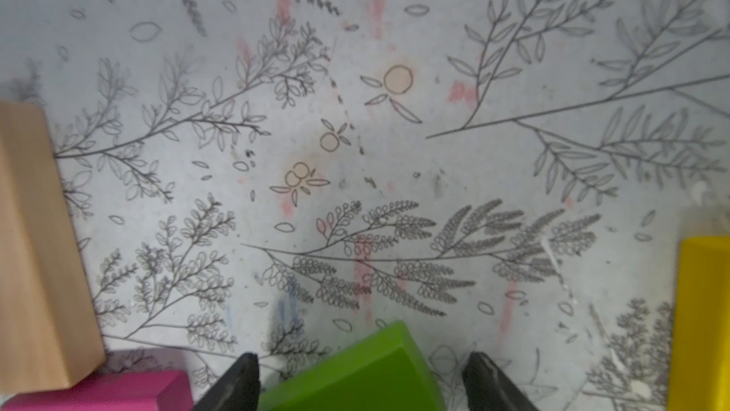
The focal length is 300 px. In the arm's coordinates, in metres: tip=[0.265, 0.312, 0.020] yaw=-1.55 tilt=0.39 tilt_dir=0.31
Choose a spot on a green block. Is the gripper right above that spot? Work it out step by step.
Green block: at (362, 406)
Going straight down, the gripper lands at: (364, 369)
Offset right in the picture ≈ 0.001 m
Offset up in the picture ≈ -0.006 m
Picture right, in the arm's axes = (cos(yaw), sin(yaw)) = (cos(-1.55), sin(-1.55)) = (0.021, -1.000)
Picture up, in the arm's axes = (-sin(yaw), cos(yaw)) = (1.000, 0.021)
Move = offset right * picture right + offset up * picture up = 0.001 * (0.021, -1.000) + (-0.006) * (1.000, 0.021) = (-0.006, -0.001) m
Goal = tip + move = (0.265, 0.312) + (-0.006, -0.001) = (0.259, 0.311) m
Length of the move = sqrt((-0.006)^2 + (-0.001)^2) = 0.006 m
Lined up (within 0.02 m)? 0.006 < 0.02, so yes
